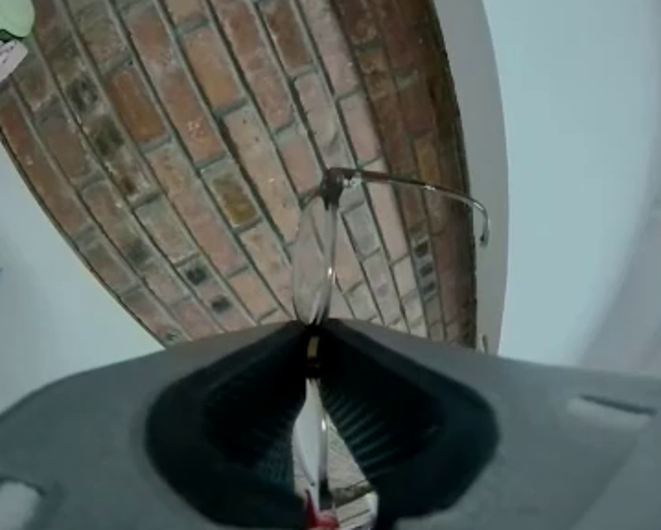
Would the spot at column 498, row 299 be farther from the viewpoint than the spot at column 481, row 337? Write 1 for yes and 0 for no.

0

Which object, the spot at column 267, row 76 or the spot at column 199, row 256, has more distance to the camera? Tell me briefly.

The spot at column 199, row 256 is further.

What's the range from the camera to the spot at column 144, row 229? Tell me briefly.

Looks like 14.3 inches.

